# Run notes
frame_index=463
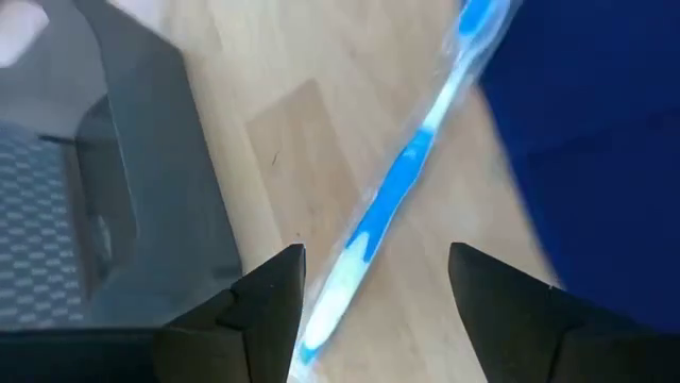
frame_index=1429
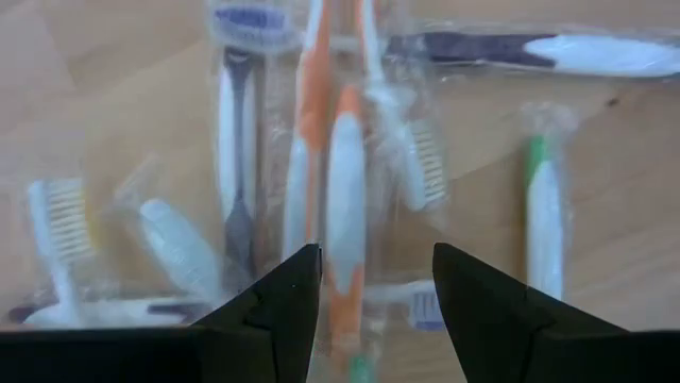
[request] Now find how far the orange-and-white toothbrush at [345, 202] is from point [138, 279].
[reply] 8.9 cm.
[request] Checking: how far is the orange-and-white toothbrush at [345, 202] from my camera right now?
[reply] 12.7 cm.
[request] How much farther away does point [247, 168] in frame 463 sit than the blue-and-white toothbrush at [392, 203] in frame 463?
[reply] 3.5 cm.
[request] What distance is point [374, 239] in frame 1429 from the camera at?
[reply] 13.2 cm.
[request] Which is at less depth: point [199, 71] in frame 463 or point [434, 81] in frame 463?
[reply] Point [434, 81] in frame 463.
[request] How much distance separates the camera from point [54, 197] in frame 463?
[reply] 23.2 cm.
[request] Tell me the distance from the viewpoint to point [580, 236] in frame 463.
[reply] 11.5 cm.
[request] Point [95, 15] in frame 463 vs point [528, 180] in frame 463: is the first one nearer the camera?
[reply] No.
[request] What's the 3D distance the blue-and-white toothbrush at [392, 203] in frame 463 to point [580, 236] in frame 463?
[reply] 6.7 cm.
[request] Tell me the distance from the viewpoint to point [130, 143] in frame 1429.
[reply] 13.7 cm.
